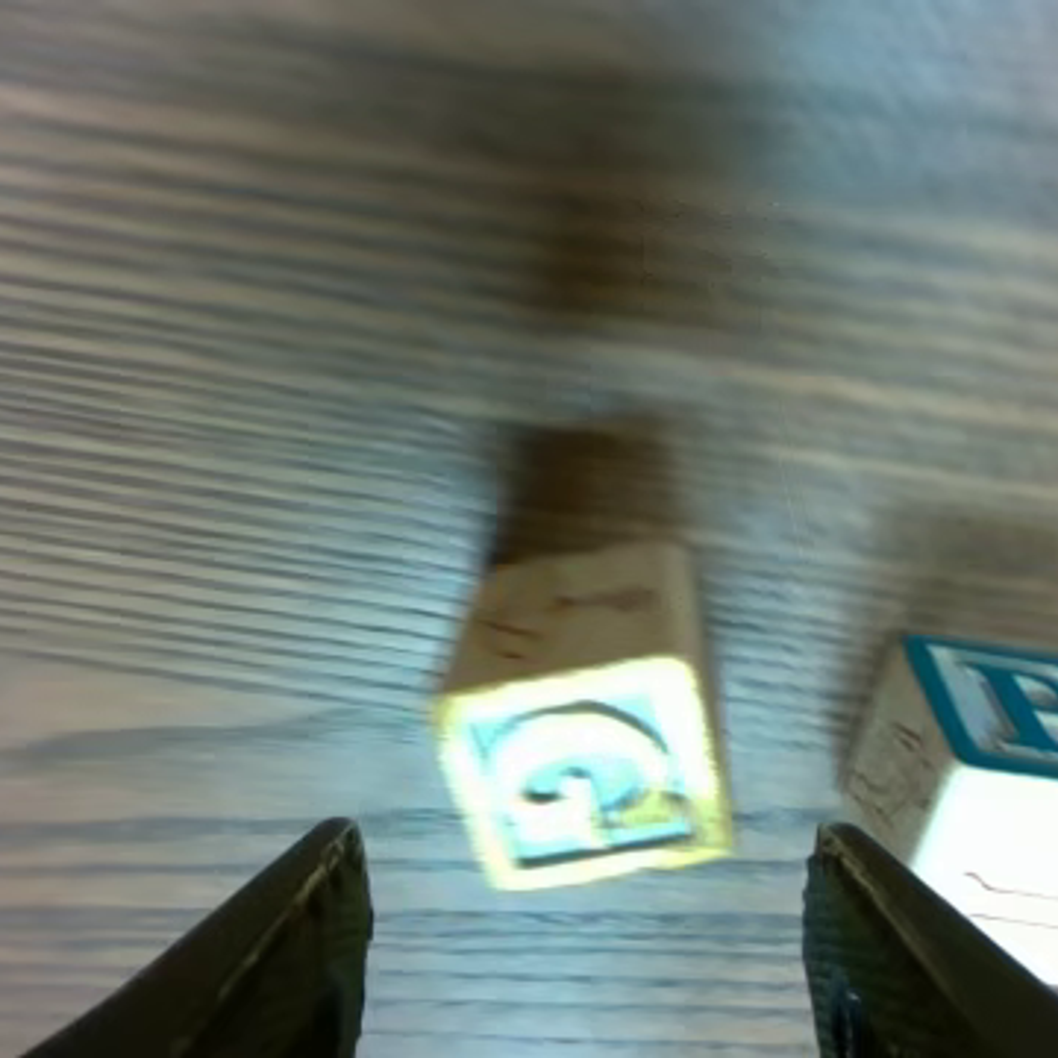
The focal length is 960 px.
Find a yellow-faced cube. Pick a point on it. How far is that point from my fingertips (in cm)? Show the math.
Where the fingertips would meet: at (580, 875), depth ~ 9.5 cm
Yellow-faced cube: at (574, 709), depth ~ 10.3 cm
Ahead = object depth - fingertip depth = 10.3 - 9.5 = 0.8 cm
Right of the fingertips ~ -0.1 cm
Down from the fingertips ~ -1.5 cm
Straight-line distance = sqrt(ahead**2 + right**2 + down**2) = sqrt(0.8**2 + (-0.1)**2 + (-1.5)**2) = 1.7 cm
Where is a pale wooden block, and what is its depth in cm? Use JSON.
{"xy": [1018, 789], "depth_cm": 10.5}
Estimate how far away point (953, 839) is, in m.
0.11
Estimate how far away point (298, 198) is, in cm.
11.3
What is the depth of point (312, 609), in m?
0.14
